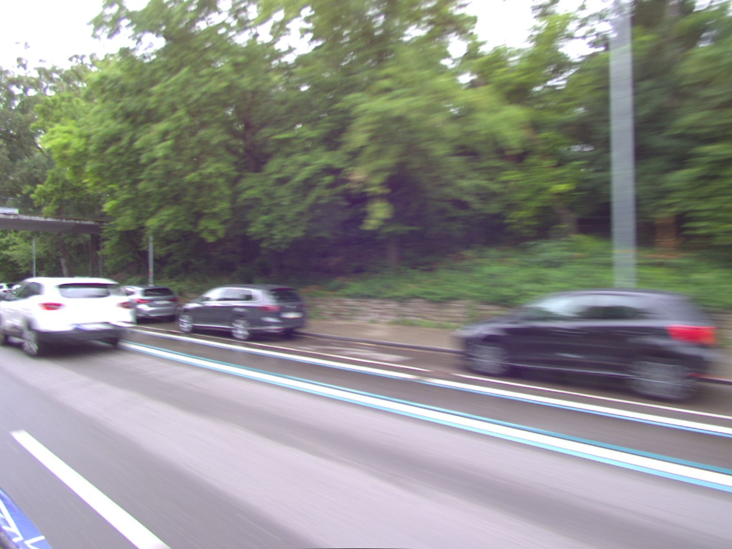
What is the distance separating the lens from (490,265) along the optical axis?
49.5ft

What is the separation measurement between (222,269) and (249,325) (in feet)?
49.1

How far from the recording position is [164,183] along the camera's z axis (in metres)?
15.1

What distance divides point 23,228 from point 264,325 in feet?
82.1

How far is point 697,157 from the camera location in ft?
44.5

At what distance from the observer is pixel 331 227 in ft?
60.9

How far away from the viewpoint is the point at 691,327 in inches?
234

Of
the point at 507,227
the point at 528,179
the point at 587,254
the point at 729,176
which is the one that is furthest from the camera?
the point at 507,227

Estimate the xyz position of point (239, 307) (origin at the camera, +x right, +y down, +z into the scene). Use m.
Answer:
(-3.37, 0.86, 12.09)

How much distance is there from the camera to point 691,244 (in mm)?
13054

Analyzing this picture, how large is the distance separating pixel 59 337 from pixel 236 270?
14421 millimetres

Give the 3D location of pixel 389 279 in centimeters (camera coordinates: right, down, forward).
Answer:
(85, 17, 1672)

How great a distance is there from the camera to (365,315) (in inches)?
626

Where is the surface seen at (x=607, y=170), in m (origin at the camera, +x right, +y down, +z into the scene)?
(7.60, -3.18, 14.46)

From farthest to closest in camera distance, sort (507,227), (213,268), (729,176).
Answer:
(213,268), (507,227), (729,176)

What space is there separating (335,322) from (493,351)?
9740 millimetres

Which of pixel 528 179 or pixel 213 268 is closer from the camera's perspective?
pixel 528 179

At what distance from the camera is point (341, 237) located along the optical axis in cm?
2412

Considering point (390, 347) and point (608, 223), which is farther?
point (608, 223)

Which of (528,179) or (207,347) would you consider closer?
(207,347)

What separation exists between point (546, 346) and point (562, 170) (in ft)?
33.0

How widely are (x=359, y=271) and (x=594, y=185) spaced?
30.8 feet

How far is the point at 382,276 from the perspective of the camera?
692 inches
